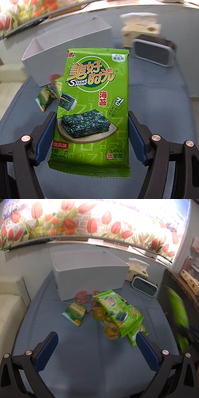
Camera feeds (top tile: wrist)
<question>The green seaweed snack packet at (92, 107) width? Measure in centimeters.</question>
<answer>6.6</answer>
